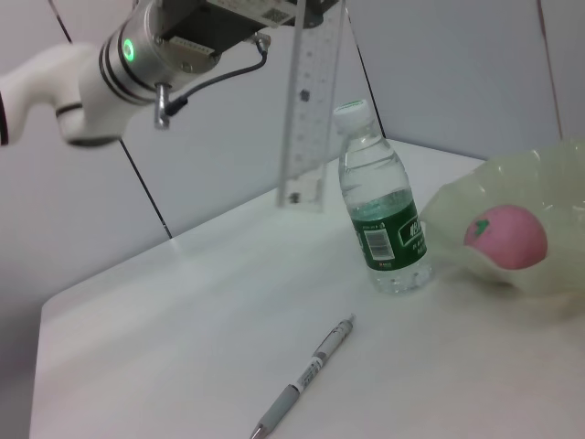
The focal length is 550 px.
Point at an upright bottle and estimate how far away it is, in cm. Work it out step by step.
Position in the image: (380, 206)
Edge pixels: (347, 103), (409, 290)
Apparent size = √((409 − 347)² + (290 − 103)²) = 197 px
Actual size ≈ 17.9 cm
Depth = focal length × actual size ÷ apparent size = 550 × 17.9 ÷ 197 = 50.0 cm
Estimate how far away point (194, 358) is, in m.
0.54
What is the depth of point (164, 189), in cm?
85.7
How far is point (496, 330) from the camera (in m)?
0.43
